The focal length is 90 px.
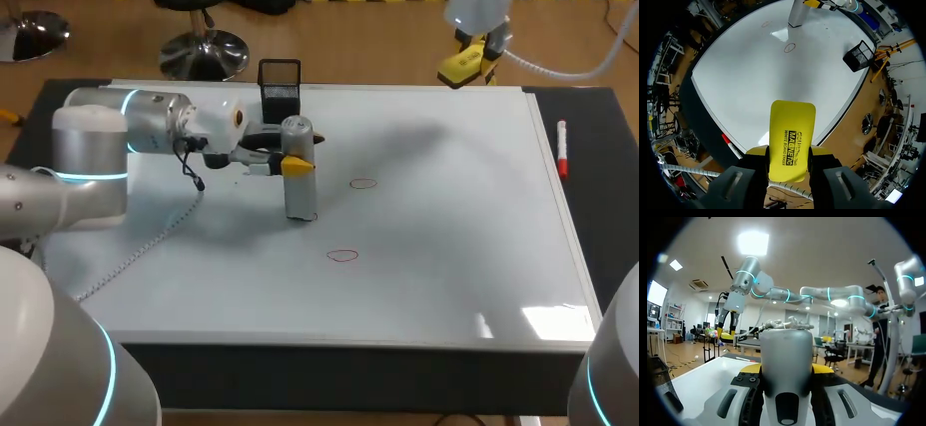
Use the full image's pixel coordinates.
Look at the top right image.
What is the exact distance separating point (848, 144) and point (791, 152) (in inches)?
57.90

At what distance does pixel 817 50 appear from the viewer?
0.259m

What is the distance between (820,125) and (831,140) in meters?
1.050

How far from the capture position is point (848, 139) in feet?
3.683

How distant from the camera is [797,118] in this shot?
108 millimetres

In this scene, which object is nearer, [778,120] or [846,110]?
[778,120]

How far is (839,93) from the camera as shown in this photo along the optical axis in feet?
0.875

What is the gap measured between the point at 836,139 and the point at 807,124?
4.166 feet

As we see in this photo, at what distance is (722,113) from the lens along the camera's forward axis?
241 millimetres

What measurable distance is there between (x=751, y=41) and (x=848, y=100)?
1.295ft

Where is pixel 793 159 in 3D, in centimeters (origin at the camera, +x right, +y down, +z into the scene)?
(0.6, 6.9, 10.5)

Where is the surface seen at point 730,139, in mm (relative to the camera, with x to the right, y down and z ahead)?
(-191, 107, 243)

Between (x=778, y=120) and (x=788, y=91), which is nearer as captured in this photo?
(x=778, y=120)

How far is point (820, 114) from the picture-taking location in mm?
263

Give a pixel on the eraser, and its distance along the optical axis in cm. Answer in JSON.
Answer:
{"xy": [791, 135], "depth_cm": 10.6}

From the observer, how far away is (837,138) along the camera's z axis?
43.61 inches

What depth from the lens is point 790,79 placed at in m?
0.254
